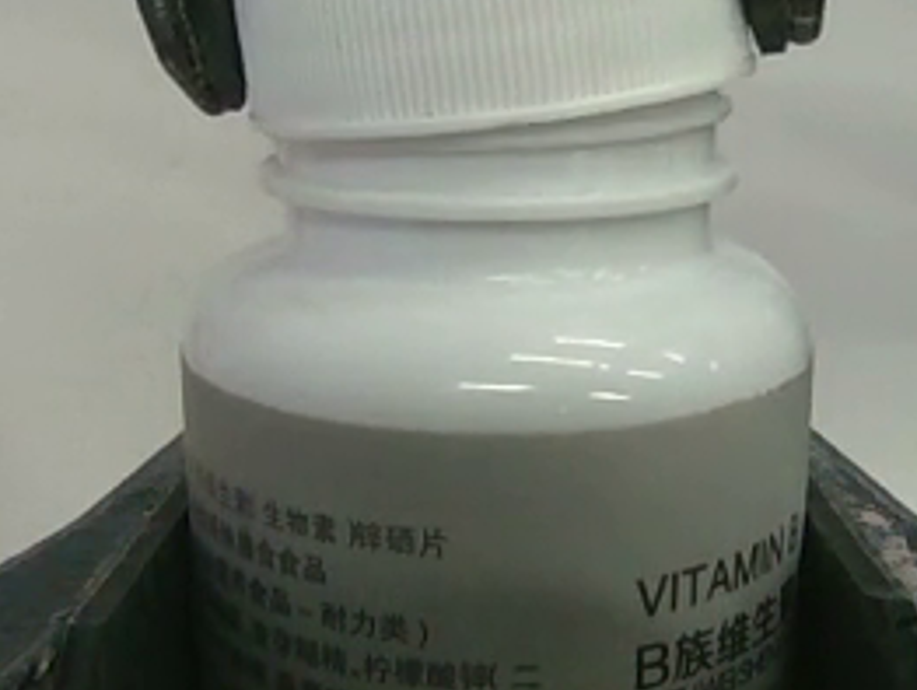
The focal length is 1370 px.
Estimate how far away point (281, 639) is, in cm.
9.4
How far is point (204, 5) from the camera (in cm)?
9.8
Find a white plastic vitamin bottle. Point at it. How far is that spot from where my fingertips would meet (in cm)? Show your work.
Where the fingertips would meet: pixel (499, 437), depth ≈ 14.9 cm
White plastic vitamin bottle: pixel (495, 404), depth ≈ 8.6 cm
Forward = object depth - fingertip depth = 8.6 - 14.9 = -6.3 cm
Right of the fingertips ≈ 0.1 cm
Down from the fingertips ≈ -1.0 cm
Straight-line distance = √(forward² + right² + down²) = √((-6.3)² + 0.1² + (-1.0)²) = 6.4 cm
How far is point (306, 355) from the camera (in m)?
0.090
